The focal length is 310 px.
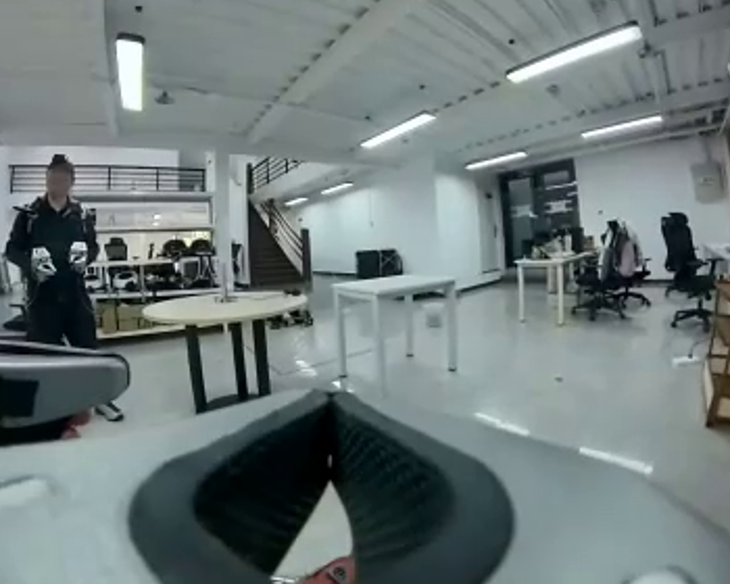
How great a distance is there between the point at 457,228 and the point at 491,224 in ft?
2.371

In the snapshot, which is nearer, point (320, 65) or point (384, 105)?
point (320, 65)

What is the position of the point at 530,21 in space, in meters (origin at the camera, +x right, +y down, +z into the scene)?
(1.511, -2.227, 1.955)

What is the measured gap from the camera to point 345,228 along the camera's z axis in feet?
18.524

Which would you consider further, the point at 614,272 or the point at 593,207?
the point at 593,207

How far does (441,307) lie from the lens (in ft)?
13.511

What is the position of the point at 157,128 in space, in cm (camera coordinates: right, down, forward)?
(-284.8, -218.3, 337.1)

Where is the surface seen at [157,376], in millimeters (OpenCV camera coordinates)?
(-1773, 796, 2406)

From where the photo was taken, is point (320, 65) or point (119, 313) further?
point (119, 313)

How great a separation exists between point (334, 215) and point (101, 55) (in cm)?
442.7

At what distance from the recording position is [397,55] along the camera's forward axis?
2.480m

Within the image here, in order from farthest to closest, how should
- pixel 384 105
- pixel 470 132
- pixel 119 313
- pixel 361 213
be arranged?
pixel 361 213 → pixel 470 132 → pixel 384 105 → pixel 119 313

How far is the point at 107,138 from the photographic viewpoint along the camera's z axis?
3.004m

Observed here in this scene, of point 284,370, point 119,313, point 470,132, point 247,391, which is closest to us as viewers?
point 247,391

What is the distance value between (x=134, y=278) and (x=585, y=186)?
22.633 ft

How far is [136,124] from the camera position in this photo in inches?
123.30

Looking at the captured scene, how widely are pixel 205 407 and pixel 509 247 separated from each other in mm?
5455

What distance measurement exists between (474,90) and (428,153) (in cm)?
165.6

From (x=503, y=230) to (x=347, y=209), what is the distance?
2.923m

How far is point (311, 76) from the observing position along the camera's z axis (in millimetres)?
2562

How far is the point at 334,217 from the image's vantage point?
5.655 meters

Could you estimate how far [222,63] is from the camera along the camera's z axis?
7.453 ft

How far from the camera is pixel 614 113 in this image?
11.657ft
